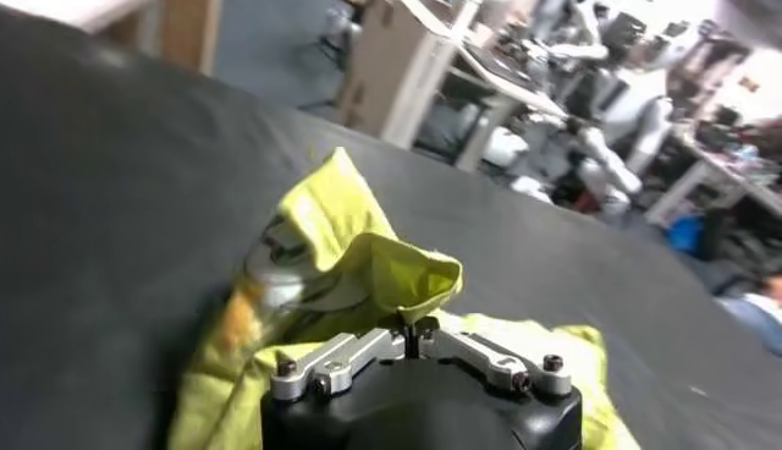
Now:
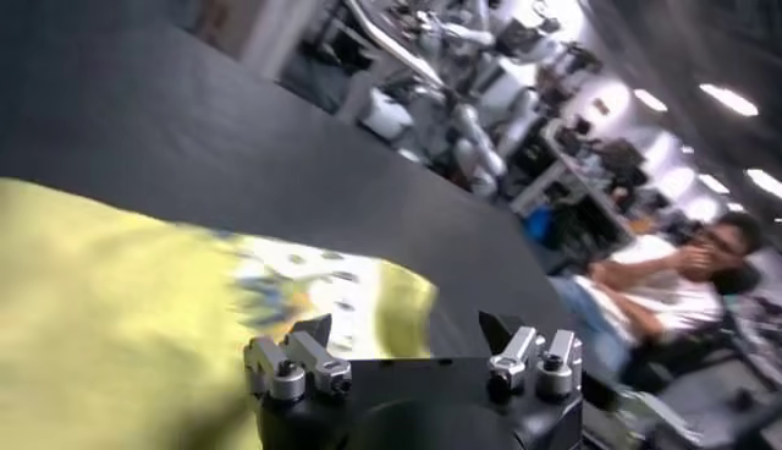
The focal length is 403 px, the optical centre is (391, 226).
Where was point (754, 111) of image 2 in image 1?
out of view
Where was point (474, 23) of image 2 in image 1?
[581, 37]
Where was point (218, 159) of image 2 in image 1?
[438, 243]
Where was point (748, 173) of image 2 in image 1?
out of view
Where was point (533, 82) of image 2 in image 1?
[662, 90]
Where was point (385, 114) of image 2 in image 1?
[500, 145]
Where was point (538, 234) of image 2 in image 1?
[685, 245]
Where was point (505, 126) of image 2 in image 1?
[633, 139]
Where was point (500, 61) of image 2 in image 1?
[620, 74]
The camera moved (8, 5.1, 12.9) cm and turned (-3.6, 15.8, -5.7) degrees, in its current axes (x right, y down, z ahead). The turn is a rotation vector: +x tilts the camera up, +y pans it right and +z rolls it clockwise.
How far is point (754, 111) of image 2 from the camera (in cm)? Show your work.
In image 1: out of view, so can't triangulate
Estimated depth ≈ 436.7 cm
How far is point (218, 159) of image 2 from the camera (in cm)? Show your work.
In image 1: (438, 243)
Lens distortion: small
Without the rotation = (438, 243) rotated by (3.6, -15.8, 5.7) degrees = (326, 217)
Shift in x = 326 − 218 = 108 px
Pixels from centre = 326 − 391 = -65 px
Depth = (focal length × move right − pixels from centre × move ahead) ÷ shift = (403 × 8 − (-65) × 12.9) ÷ 108 = (3224 − (-838.5)) ÷ 108 = 4062.5 ÷ 108 = 37.6 cm
